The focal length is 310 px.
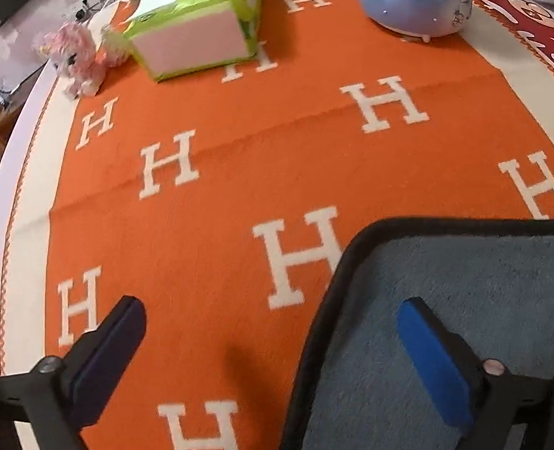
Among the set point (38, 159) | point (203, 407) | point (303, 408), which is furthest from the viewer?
point (38, 159)

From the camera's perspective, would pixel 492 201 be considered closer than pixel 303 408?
No

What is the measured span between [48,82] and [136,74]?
235 millimetres

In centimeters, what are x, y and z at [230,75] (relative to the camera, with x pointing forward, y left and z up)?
(22.5, 3.7, 11.9)

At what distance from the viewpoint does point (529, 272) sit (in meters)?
0.112

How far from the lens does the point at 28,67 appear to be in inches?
54.79

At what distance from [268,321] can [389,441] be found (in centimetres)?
8.0

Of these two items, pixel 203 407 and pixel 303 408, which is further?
pixel 203 407

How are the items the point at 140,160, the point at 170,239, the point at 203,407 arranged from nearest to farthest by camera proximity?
the point at 203,407 → the point at 170,239 → the point at 140,160

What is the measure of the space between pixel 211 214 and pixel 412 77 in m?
0.166

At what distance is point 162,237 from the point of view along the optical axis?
0.176 meters

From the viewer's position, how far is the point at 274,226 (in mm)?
163

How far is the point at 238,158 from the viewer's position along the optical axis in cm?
18.7

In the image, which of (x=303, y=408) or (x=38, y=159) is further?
(x=38, y=159)

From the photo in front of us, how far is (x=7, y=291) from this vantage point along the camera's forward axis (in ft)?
0.627

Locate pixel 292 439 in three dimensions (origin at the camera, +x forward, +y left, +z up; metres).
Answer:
(0.106, -0.007, -0.089)

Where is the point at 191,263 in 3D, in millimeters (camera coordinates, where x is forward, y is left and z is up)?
(165, 47, -21)

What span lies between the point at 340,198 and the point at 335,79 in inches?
3.80

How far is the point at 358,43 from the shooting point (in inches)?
8.35

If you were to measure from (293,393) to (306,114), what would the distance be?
0.161 m

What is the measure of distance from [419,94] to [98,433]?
0.298 m

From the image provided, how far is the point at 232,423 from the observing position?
126mm

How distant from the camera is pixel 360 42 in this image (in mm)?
213
